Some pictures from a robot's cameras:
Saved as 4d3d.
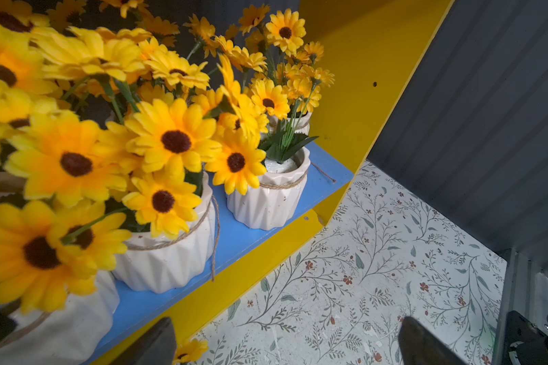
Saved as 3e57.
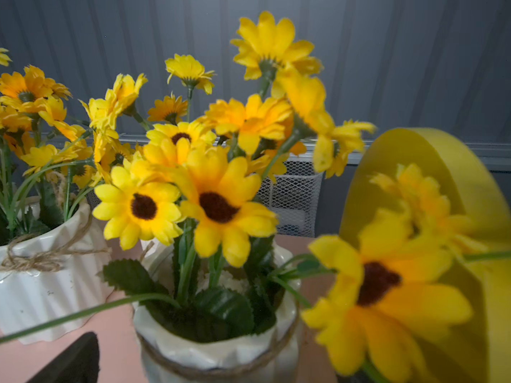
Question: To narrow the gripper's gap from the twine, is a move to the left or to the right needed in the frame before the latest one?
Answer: Left

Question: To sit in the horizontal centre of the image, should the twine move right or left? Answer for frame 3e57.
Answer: Right

